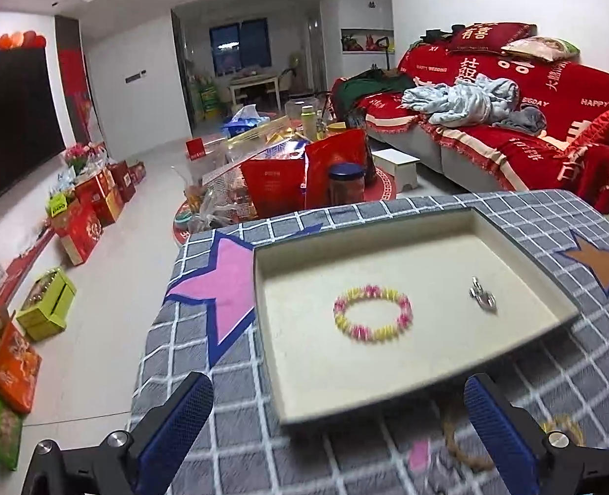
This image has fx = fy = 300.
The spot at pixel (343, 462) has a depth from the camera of 165mm.
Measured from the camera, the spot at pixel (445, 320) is 249mm away.
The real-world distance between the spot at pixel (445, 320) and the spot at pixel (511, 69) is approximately 2001mm.
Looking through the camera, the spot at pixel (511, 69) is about 1343mm away.
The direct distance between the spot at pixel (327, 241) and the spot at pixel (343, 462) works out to 234mm.
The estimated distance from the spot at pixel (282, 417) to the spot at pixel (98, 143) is 3623mm.
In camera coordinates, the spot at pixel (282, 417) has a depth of 174mm.
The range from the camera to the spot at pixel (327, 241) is 344mm.
